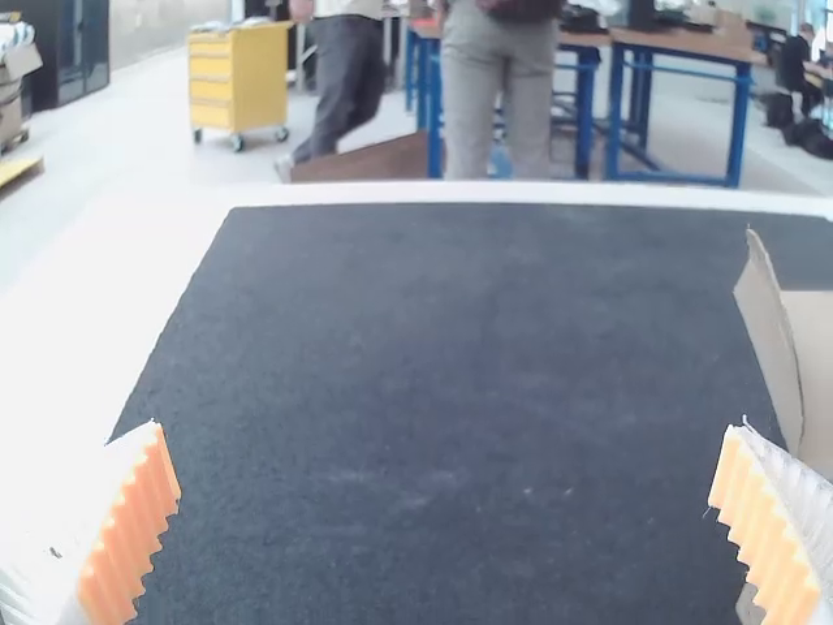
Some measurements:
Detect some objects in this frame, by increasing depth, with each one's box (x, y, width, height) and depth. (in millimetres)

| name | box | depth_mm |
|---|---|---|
| blue workbench | [605, 30, 147, 158] | 3398 |
| cardboard box | [716, 10, 38, 41] | 3430 |
| yellow tool cabinet | [189, 22, 103, 130] | 4404 |
| black backpack | [781, 118, 39, 28] | 5319 |
| black backpack | [765, 92, 29, 37] | 5551 |
| black cabinet | [0, 0, 111, 111] | 5970 |

